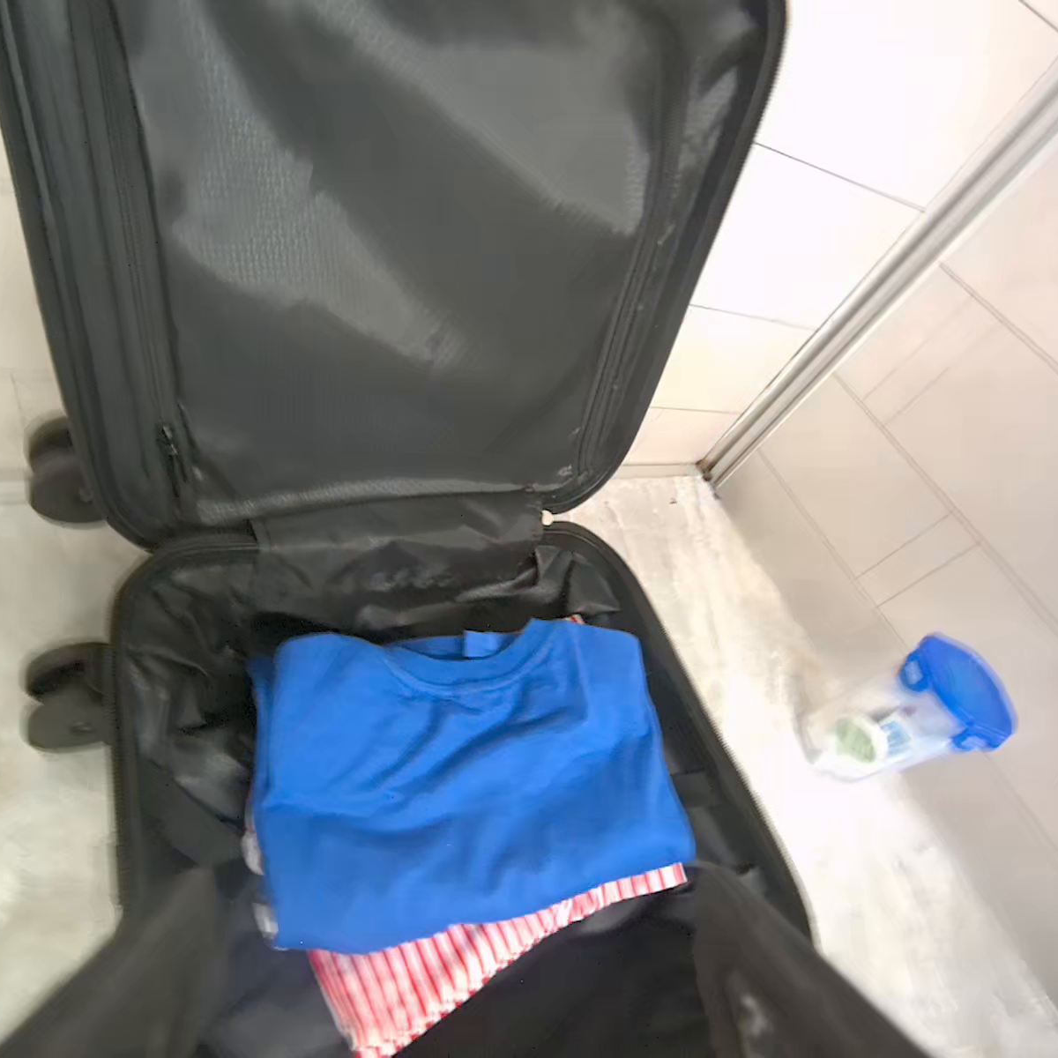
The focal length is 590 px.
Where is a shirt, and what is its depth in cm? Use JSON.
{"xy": [462, 778], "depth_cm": 37.0}
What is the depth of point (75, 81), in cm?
22.9
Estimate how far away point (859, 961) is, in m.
0.48
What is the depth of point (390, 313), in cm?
35.1
